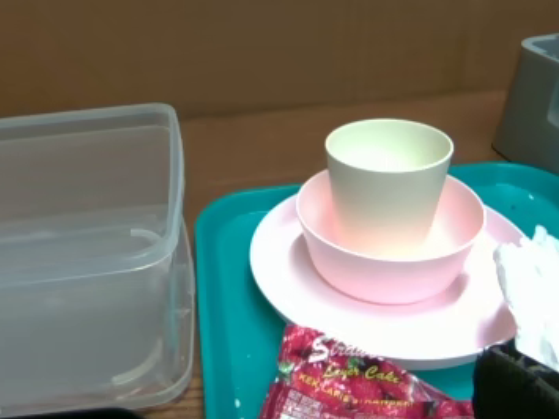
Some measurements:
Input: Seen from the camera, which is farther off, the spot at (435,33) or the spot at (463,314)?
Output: The spot at (435,33).
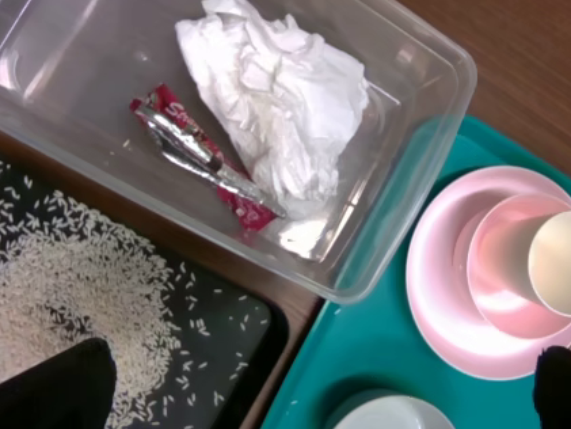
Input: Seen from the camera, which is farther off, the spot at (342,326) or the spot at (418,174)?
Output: The spot at (342,326).
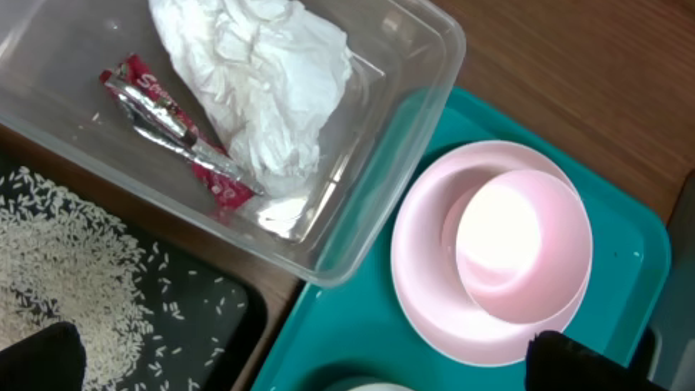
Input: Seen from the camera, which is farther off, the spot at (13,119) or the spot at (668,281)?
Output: The spot at (668,281).
